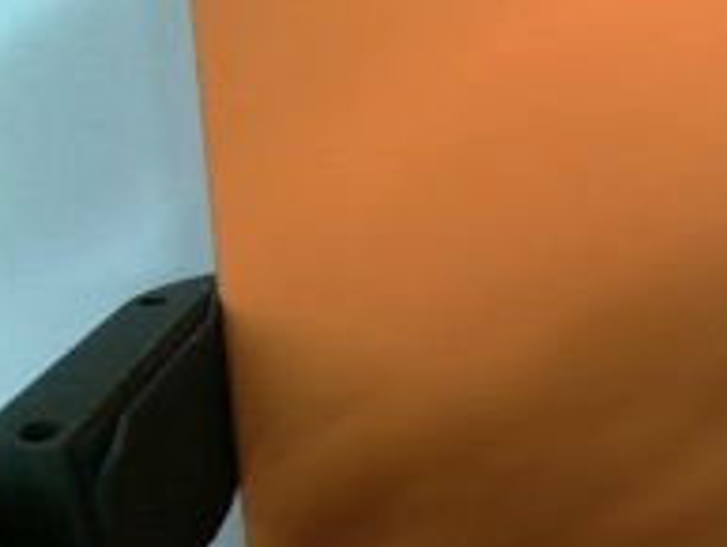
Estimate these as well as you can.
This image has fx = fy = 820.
Query: Is point column 1, row 258 more than 7 centimeters from where the picture was taken? True or false?
Result: True.
Query: How far away does point column 77, row 458 sit from the point where this was shot in cm? Digits only.
Result: 7
Query: How much distance separates the camera from point column 555, row 503 in cm? Digits only.
Result: 8
Query: Where along the depth axis is point column 227, row 333, counting from the camera in cm? Digits only.
Result: 8
Query: How much distance lies between point column 608, row 5 and point column 88, row 296, point to point in cm? Digits only.
Result: 7
